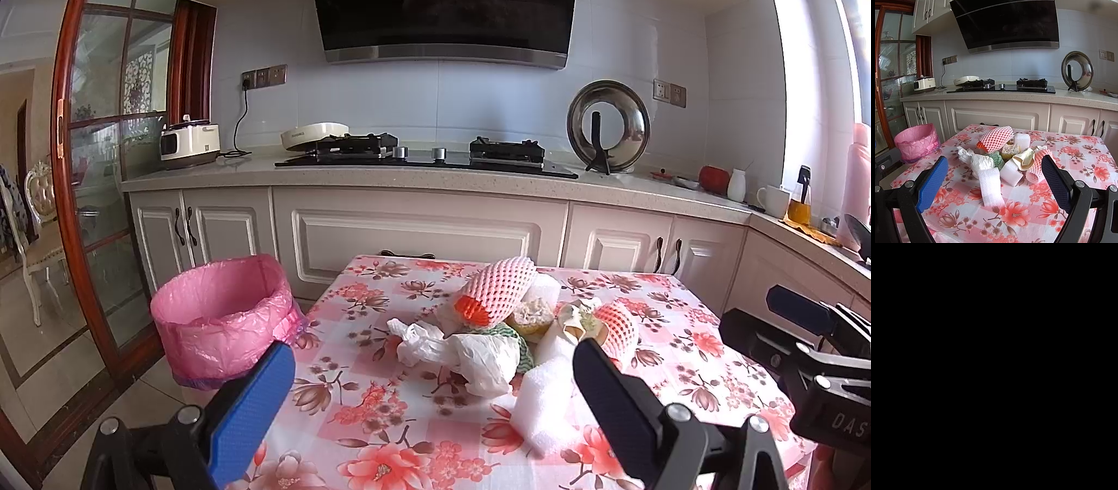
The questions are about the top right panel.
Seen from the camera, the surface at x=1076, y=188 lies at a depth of 2.7 inches.
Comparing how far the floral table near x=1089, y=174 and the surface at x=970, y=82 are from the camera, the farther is the surface at x=970, y=82.
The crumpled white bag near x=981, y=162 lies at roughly 14.7 inches from the camera.
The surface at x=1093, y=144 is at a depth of 19.9 inches.
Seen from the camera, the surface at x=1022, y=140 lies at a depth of 19.2 inches.
